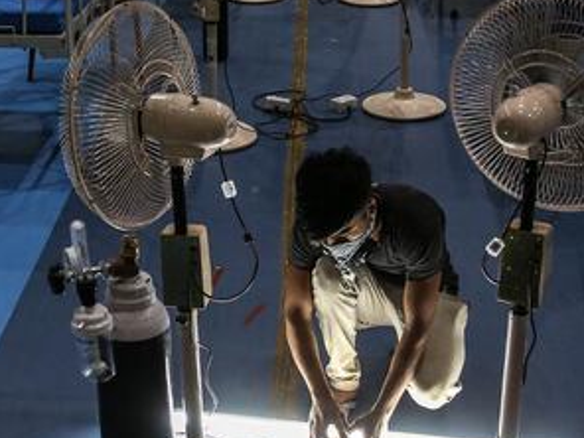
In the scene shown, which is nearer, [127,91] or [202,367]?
[127,91]

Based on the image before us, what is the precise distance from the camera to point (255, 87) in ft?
20.0

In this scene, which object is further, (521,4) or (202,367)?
(202,367)

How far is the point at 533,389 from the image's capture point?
11.4 feet

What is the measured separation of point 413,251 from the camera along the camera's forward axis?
2.77 metres

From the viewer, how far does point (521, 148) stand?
2.38 m

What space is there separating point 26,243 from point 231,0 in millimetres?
3651

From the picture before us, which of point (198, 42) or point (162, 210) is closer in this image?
point (162, 210)

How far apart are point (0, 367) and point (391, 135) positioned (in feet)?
8.17

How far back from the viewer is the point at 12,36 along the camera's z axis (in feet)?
16.2

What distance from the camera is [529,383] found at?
3489mm

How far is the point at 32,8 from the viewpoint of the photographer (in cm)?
496

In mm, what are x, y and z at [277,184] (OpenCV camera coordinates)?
(-64, -148, 4931)

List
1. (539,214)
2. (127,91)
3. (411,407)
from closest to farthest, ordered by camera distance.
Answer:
(127,91), (411,407), (539,214)

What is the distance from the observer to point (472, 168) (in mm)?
5046

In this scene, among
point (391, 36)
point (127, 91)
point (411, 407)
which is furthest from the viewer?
point (391, 36)

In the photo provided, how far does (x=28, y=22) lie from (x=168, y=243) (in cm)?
283

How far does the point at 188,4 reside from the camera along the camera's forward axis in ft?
25.5

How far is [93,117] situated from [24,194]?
8.61 feet

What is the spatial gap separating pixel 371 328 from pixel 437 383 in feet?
1.57

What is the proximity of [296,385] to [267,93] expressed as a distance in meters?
2.77

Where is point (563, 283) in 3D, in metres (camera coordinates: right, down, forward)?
(0.97, 0.23, 4.10)

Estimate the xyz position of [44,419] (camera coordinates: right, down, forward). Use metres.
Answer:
(-0.73, 0.59, 3.32)
